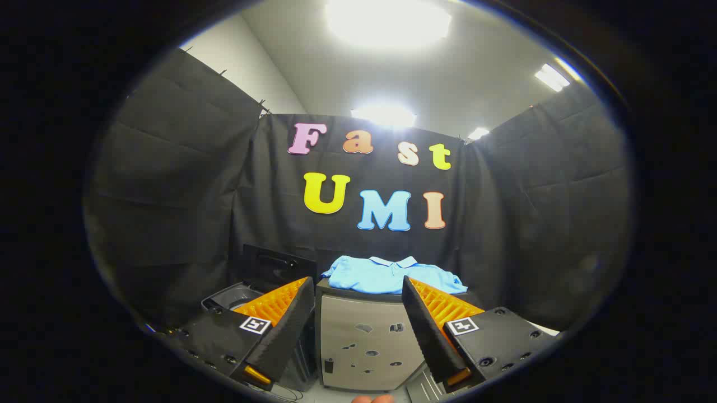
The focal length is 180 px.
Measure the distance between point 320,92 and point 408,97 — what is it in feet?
3.62

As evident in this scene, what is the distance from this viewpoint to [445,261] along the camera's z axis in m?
1.15

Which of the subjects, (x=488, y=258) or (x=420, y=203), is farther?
(x=420, y=203)

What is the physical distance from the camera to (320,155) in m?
1.23

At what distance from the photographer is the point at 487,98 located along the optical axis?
1.43 meters

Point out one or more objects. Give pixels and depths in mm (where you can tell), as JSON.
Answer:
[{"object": "light blue collared shirt", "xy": [392, 274], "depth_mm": 485}, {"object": "grey cabinet", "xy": [364, 346]}, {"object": "dark grey top-loading washing machine", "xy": [232, 296], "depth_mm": 489}, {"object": "white ceiling", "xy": [482, 73]}]

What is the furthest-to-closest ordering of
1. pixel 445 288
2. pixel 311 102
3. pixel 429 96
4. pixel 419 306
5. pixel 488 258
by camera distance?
1. pixel 311 102
2. pixel 429 96
3. pixel 488 258
4. pixel 445 288
5. pixel 419 306

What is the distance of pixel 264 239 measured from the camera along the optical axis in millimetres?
1026

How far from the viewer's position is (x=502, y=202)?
2.928ft

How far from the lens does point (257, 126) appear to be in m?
1.09

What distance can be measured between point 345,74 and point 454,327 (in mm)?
2271

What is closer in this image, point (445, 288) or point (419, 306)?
point (419, 306)

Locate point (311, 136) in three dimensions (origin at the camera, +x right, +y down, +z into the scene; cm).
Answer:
(-39.1, -58.2, 121.8)

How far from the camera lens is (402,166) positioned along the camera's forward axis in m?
1.29

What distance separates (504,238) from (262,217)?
153.6 cm

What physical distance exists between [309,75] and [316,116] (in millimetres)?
949

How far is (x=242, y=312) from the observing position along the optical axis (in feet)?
0.22

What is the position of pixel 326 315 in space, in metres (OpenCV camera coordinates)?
(-0.094, 0.320, 0.364)
